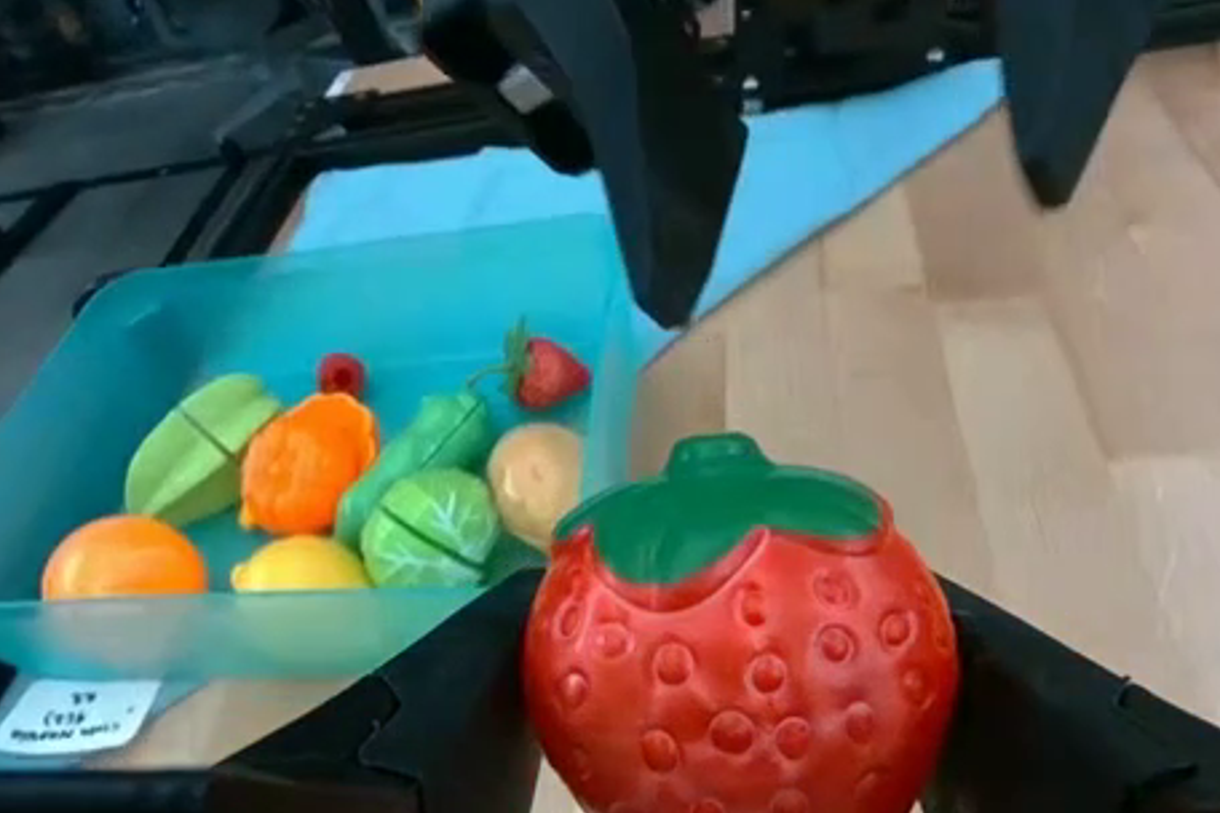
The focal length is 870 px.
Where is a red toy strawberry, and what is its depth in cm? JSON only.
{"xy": [734, 677], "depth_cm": 6.8}
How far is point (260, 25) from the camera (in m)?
2.47
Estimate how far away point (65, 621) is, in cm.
28.7
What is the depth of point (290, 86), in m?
2.75
